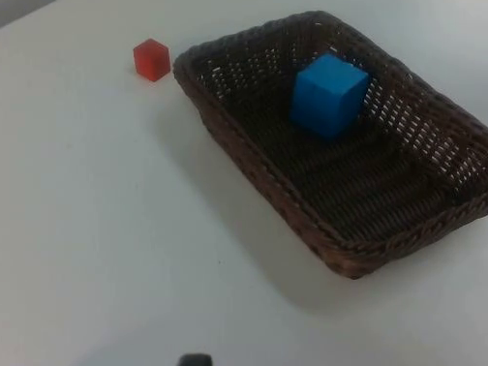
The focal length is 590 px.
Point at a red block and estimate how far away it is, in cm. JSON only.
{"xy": [152, 60], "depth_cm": 63.5}
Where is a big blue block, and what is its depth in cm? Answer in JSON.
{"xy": [330, 88], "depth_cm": 53.7}
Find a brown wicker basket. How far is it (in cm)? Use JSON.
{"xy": [416, 170], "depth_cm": 54.8}
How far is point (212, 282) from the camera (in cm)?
48.0
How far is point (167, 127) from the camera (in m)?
0.604
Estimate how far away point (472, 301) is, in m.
0.467
